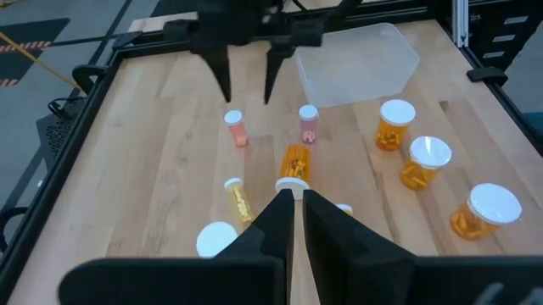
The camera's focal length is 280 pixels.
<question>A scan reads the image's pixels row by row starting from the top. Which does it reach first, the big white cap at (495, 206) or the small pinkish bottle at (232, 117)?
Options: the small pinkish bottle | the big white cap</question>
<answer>the small pinkish bottle</answer>
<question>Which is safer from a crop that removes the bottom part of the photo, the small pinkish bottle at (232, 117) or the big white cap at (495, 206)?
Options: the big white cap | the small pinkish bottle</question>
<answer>the small pinkish bottle</answer>
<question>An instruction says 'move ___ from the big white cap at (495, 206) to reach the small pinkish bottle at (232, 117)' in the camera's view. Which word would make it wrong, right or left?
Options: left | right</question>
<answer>right</answer>
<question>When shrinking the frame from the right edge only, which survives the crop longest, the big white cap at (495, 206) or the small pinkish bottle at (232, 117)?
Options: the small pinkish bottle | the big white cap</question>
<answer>the small pinkish bottle</answer>
